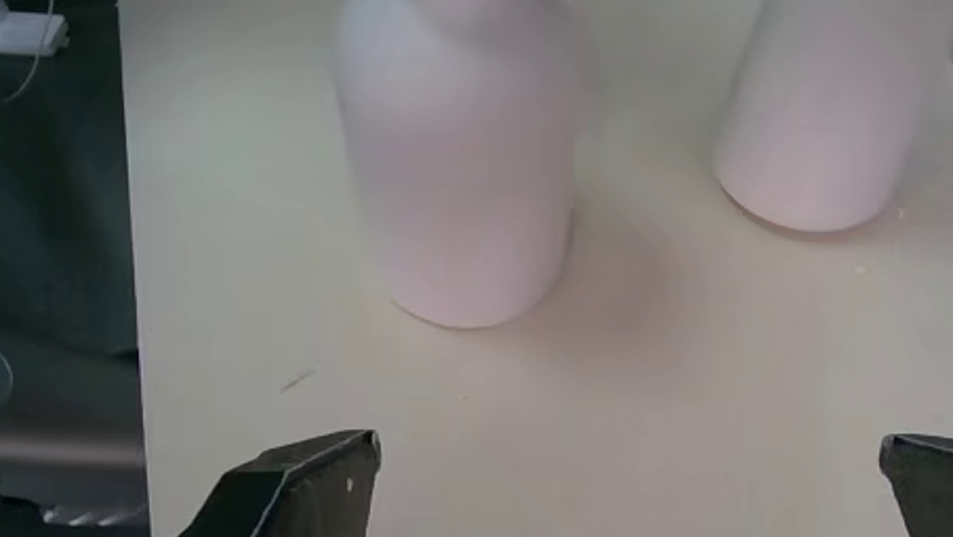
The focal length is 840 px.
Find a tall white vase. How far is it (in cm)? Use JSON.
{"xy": [459, 49], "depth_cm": 22.0}
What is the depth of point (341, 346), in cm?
30.5
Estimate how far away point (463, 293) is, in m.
0.295
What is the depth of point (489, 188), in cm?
25.2
